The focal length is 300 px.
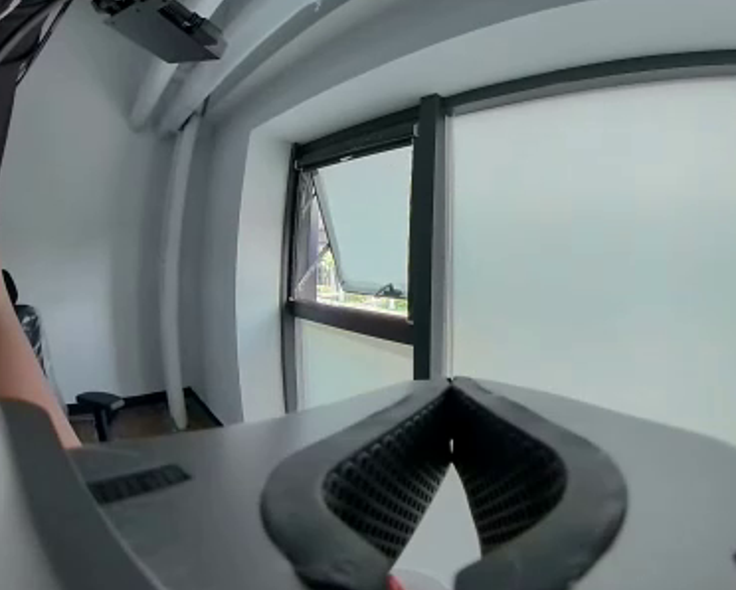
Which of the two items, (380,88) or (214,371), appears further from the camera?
(214,371)

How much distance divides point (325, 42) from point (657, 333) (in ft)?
5.07

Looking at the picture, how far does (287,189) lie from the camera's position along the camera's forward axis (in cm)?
159.4

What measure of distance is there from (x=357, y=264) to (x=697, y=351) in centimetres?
148.7

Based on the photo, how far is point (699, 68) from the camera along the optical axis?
13.18 inches

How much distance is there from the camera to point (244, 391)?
1.60 metres

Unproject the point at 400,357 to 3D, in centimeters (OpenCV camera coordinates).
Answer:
(12.8, 25.8, 125.3)

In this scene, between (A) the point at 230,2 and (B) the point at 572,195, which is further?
(A) the point at 230,2

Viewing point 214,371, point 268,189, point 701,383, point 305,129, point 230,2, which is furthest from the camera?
point 214,371

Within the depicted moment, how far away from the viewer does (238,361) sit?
5.152 ft

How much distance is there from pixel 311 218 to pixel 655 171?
158.2cm

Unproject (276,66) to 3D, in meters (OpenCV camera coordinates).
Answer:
(-0.479, -0.997, 1.138)

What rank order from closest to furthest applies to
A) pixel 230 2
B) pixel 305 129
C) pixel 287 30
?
pixel 230 2, pixel 287 30, pixel 305 129

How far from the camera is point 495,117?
83.6cm

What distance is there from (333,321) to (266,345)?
0.46m

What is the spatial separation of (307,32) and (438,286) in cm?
108.6

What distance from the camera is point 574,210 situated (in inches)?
28.13

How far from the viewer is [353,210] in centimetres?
151.8

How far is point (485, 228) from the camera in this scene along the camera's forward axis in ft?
3.03

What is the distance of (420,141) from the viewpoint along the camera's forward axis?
971mm

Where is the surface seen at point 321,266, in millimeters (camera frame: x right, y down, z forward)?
(-267, -159, 1753)

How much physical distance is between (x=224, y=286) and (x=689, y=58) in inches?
84.61
